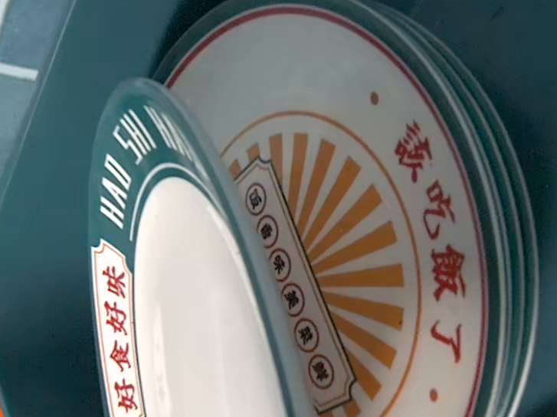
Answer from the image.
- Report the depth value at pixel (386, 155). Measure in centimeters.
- around 14.3 centimeters
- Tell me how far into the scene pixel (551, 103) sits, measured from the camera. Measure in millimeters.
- around 149 millimeters
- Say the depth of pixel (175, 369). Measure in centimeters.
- around 18.5 centimeters
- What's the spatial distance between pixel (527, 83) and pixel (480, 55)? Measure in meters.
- around 0.018 meters
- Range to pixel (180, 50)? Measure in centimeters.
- around 20.5 centimeters
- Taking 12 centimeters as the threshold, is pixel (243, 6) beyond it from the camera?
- yes
